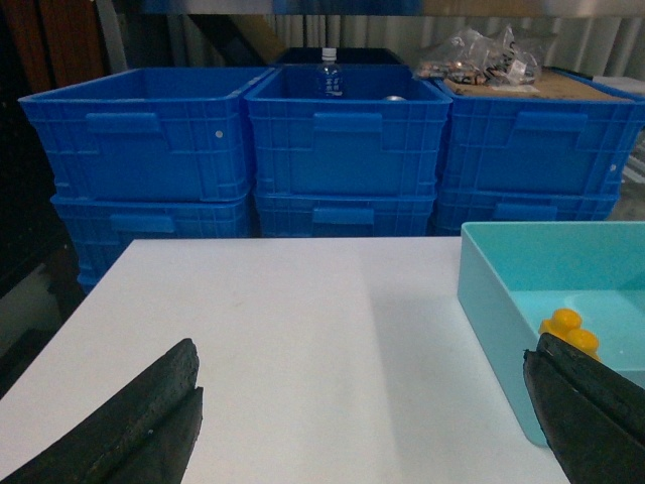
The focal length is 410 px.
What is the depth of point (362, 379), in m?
0.404
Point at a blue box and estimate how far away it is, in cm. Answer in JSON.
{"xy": [164, 133], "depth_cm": 58.1}
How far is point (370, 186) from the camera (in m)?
0.668
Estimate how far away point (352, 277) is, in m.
0.561
